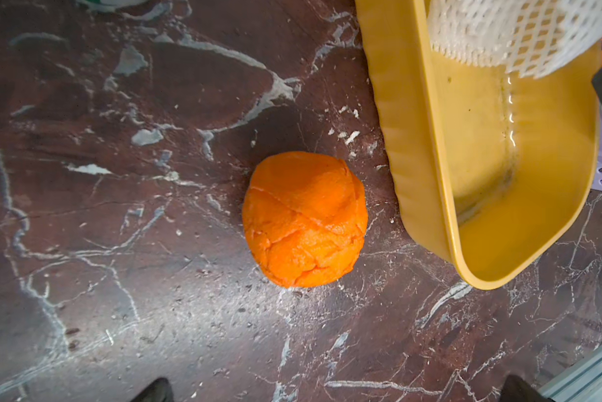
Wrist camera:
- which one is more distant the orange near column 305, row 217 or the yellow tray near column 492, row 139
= yellow tray
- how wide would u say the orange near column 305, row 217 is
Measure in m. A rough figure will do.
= 0.06
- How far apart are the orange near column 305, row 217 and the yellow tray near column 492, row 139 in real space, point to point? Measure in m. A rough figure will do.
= 0.21
